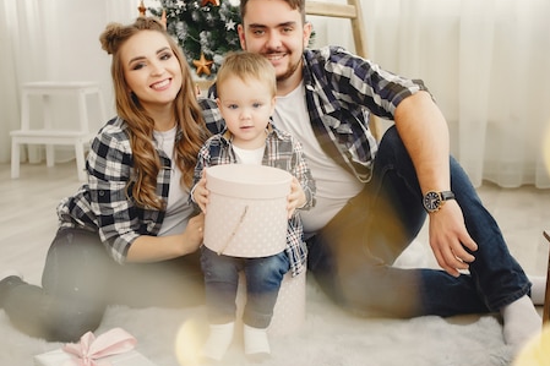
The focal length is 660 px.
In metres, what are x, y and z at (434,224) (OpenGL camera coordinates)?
(0.32, -0.08, -1.31)

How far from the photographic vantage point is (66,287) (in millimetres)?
1488

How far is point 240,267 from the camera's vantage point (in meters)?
1.37

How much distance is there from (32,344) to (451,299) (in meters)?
0.92

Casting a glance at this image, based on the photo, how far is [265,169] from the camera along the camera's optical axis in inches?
52.0

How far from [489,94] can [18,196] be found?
83.2 inches

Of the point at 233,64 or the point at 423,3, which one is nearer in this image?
the point at 233,64

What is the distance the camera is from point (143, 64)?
147cm

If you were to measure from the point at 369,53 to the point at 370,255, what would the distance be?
1.63 m

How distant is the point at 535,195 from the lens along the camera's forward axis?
2.69m

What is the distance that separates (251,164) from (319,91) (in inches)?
11.9

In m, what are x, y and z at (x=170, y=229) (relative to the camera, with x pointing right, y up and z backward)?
(-0.25, -0.11, -1.55)

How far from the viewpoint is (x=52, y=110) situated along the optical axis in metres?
3.69

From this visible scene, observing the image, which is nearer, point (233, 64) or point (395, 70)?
point (233, 64)

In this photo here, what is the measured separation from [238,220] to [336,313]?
431 mm

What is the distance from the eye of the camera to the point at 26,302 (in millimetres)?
1497

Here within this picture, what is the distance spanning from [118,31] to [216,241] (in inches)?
21.7

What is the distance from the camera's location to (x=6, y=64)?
12.1ft

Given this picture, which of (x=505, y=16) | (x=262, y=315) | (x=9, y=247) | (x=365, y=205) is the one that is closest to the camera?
(x=262, y=315)

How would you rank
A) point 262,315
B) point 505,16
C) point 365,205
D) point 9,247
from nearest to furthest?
1. point 262,315
2. point 365,205
3. point 9,247
4. point 505,16

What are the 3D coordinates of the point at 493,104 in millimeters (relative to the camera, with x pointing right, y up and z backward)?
(956, 344, -2869)

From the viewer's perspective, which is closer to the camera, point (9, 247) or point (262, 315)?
point (262, 315)

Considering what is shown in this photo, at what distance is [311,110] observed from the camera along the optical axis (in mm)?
1565
